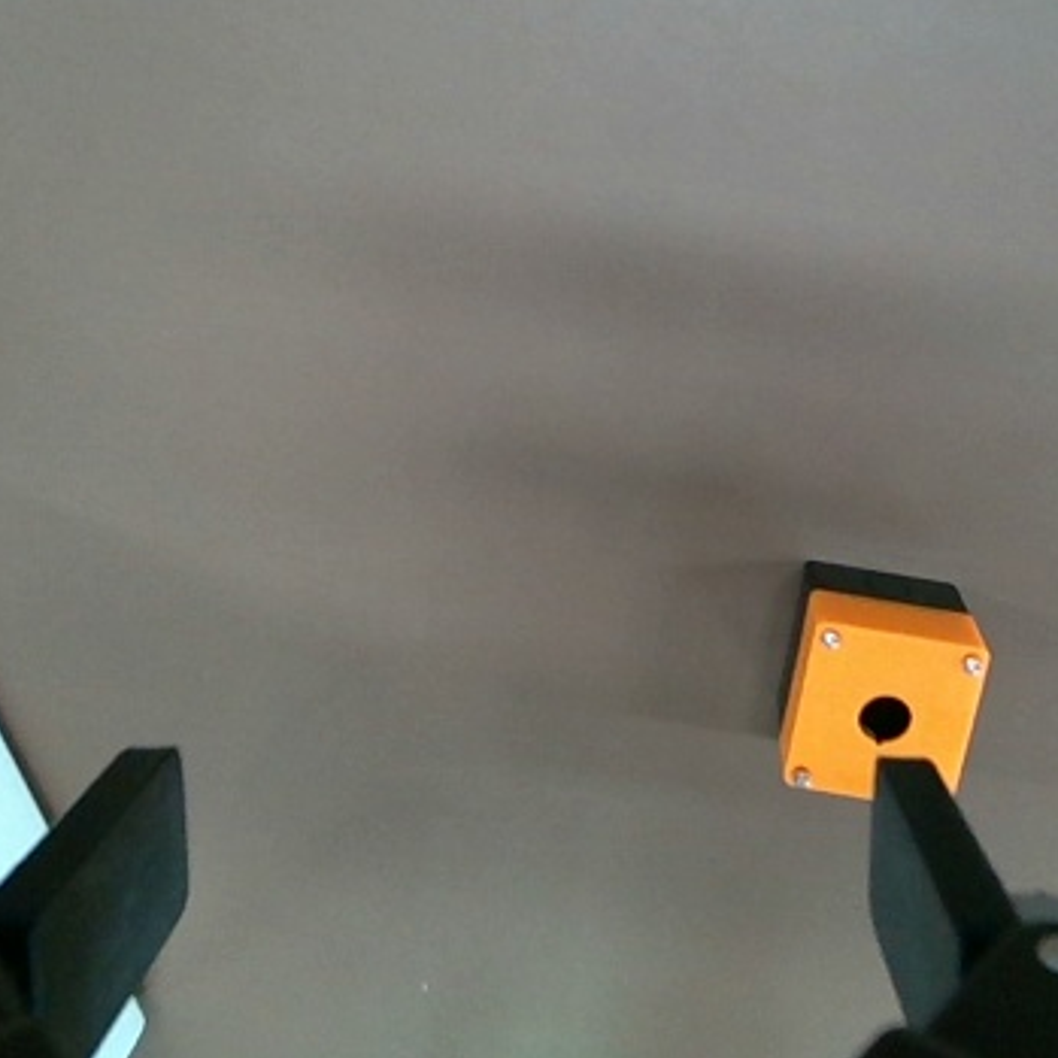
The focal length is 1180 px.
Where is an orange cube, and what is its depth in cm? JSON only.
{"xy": [883, 680], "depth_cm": 48.1}
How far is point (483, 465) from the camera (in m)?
0.536
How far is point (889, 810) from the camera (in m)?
0.139
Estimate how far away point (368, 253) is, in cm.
51.5
